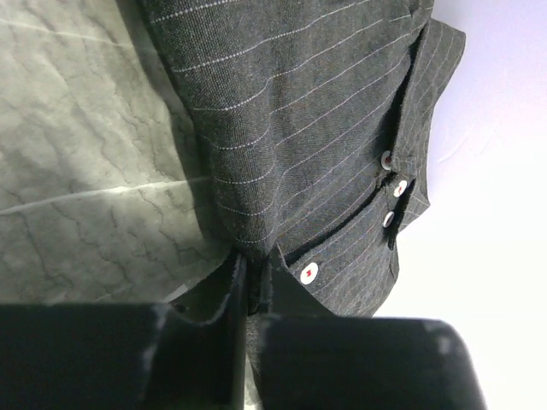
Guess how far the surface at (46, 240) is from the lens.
around 8.3 centimeters
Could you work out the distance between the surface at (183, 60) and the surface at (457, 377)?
around 8.5 centimeters
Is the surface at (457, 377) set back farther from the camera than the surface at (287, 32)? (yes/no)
no
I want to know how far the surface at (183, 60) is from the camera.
around 8.4 centimeters
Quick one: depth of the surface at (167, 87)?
around 9.8 centimeters
